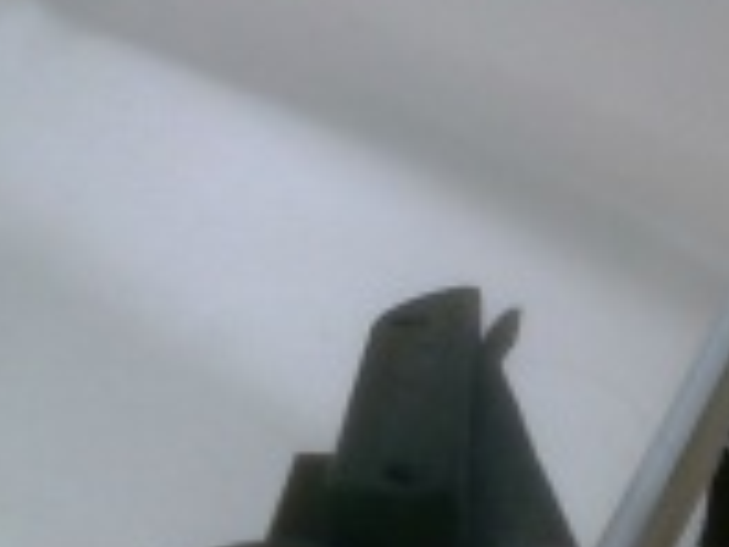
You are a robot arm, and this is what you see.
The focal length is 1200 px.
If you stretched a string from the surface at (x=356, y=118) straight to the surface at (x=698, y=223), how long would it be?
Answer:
approximately 8.7 centimetres
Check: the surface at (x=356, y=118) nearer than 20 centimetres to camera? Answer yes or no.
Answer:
no
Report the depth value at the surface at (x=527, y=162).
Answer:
approximately 27.2 centimetres
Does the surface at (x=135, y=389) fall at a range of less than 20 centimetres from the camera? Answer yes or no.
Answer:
no
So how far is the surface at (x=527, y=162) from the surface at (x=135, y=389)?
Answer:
approximately 9.9 centimetres
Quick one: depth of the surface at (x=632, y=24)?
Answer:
approximately 24.1 centimetres
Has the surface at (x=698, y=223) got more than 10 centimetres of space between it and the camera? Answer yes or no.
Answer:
yes
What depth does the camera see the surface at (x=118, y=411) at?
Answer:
approximately 25.8 centimetres
